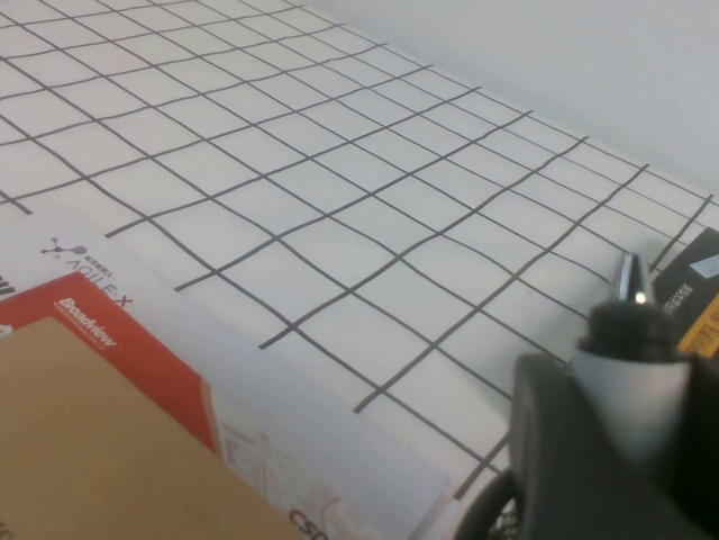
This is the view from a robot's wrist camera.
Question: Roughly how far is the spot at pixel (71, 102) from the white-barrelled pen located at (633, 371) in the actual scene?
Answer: Around 15.0 in.

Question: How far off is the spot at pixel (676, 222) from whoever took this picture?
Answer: Around 16.7 in.

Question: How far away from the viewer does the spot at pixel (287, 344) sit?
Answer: Around 10.9 in.

